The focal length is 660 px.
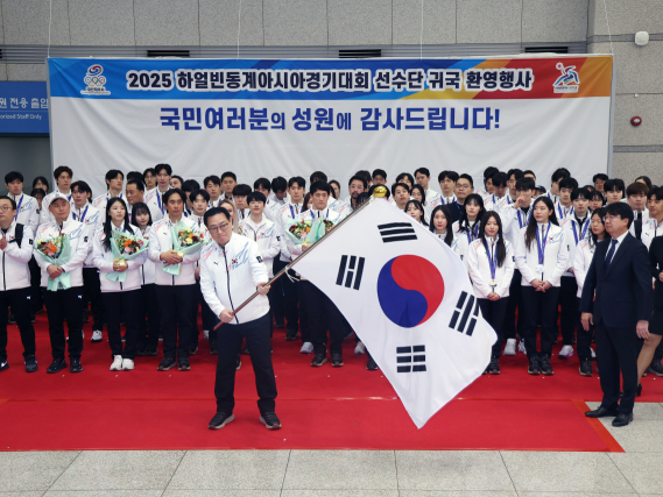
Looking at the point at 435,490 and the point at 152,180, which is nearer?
the point at 435,490

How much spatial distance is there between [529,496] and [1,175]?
35.6 ft

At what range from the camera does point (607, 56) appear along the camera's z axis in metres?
8.32

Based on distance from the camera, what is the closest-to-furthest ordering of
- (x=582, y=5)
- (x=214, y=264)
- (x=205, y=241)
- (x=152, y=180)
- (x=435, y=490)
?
(x=435, y=490) < (x=214, y=264) < (x=205, y=241) < (x=152, y=180) < (x=582, y=5)

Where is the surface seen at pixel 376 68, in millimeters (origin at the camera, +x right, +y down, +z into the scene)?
(591, -2346, 8583)

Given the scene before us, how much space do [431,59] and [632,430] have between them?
213 inches

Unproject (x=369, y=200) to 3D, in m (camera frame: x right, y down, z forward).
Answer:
(0.23, -0.28, 3.92)

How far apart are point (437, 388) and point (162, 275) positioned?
2.99m

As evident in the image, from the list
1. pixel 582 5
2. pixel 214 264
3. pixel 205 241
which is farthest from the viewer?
pixel 582 5

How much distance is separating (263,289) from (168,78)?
5190 millimetres

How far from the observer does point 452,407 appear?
5.02 m

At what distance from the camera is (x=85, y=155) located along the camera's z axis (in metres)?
8.73

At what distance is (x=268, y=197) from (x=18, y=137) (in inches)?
234

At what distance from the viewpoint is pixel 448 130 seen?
8.65m

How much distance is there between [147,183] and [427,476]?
5177 mm

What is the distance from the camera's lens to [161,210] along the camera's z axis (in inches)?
298

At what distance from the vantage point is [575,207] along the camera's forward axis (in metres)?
6.24

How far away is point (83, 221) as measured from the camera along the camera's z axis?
21.7 feet

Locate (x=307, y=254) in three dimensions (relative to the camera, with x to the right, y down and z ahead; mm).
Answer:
(-148, 35, 4020)

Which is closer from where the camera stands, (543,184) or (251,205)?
(251,205)

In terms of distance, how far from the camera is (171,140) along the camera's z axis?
8759mm

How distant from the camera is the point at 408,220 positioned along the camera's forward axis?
3.97 metres

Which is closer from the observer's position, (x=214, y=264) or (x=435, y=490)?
(x=435, y=490)
